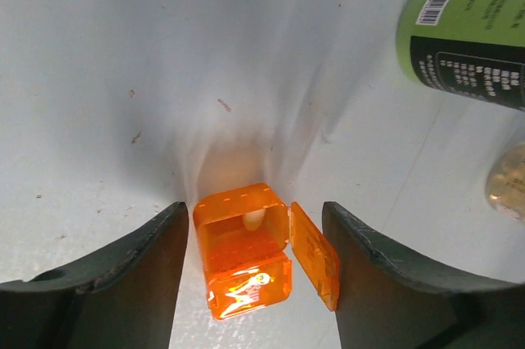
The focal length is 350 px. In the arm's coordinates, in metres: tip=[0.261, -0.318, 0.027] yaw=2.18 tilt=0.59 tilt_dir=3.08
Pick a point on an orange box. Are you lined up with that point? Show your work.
Orange box: pixel (247, 224)
Where the gripper would land: (254, 212)
Offset right in the image ≈ -0.003 m
Offset up in the image ≈ -0.006 m
Image right, in the arm's axes = (cos(yaw), sin(yaw)) = (cos(2.18), sin(2.18)) = (-0.572, 0.820)
Image up, in the arm's axes = (-sin(yaw), cos(yaw)) = (-0.820, -0.572)
Move = offset right * image right + offset up * image up = -0.003 * (-0.572, 0.820) + (-0.006) * (-0.820, -0.572) = (0.007, 0.001) m
Goal = tip + move = (0.261, -0.318) + (0.007, 0.001) = (0.268, -0.317) m
Distance to move = sqrt(0.007^2 + 0.001^2) = 0.007 m
Lined up (within 0.02 m)? 0.007 < 0.02, so yes
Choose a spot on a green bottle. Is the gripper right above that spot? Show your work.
Green bottle: pixel (497, 36)
Where the gripper would land: (254, 212)
Offset right in the image ≈ 0.075 m
Offset up in the image ≈ 0.071 m
Image right, in the arm's axes = (cos(yaw), sin(yaw)) = (cos(2.18), sin(2.18)) = (-0.572, 0.820)
Image up, in the arm's axes = (-sin(yaw), cos(yaw)) = (-0.820, -0.572)
Move = offset right * image right + offset up * image up = 0.075 * (-0.572, 0.820) + 0.071 * (-0.820, -0.572) = (-0.101, 0.021) m
Goal = tip + move = (0.261, -0.318) + (-0.101, 0.021) = (0.160, -0.297) m
Distance to move = sqrt((-0.101)^2 + 0.021^2) = 0.103 m
Lined up (within 0.02 m)? 0.103 >= 0.02, so no
